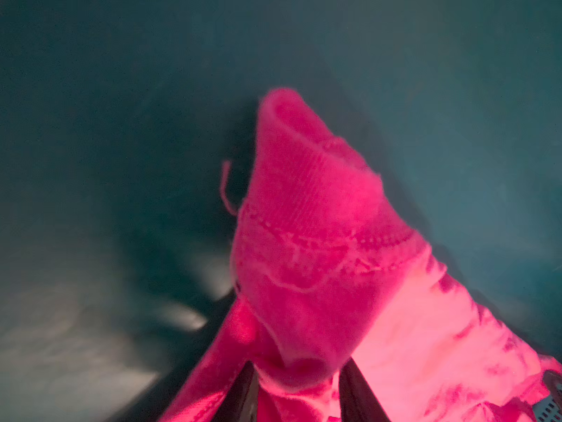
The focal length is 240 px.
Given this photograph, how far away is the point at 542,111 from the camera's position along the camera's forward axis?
0.120 m

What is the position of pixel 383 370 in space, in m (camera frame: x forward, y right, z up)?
(0.126, 0.059, -0.085)

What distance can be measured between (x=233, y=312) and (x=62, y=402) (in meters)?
0.053

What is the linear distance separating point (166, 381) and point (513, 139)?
19.1cm

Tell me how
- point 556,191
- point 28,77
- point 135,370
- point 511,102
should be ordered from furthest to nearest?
point 556,191
point 511,102
point 135,370
point 28,77

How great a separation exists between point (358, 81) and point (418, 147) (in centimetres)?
4.0

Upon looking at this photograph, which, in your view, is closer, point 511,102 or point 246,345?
point 246,345

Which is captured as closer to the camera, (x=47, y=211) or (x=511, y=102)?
(x=47, y=211)

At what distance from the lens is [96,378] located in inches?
2.94

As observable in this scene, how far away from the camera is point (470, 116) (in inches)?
3.99

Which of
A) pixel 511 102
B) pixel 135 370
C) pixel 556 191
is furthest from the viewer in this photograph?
pixel 556 191

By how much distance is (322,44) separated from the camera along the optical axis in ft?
0.229

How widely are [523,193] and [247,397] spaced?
0.625ft

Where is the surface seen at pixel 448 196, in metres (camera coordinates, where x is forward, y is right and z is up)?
(0.112, 0.084, 0.007)

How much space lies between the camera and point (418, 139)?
94 millimetres

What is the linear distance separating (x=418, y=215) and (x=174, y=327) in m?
0.110

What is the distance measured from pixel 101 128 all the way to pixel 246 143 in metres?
0.033

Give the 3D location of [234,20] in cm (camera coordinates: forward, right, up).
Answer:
(6.1, -1.1, 4.3)

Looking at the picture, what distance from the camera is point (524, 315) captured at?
21.8 centimetres

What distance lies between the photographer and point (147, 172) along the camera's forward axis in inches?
2.51

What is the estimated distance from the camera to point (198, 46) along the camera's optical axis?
6.0 cm

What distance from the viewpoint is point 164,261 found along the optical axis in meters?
0.072

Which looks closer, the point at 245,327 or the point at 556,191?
the point at 245,327
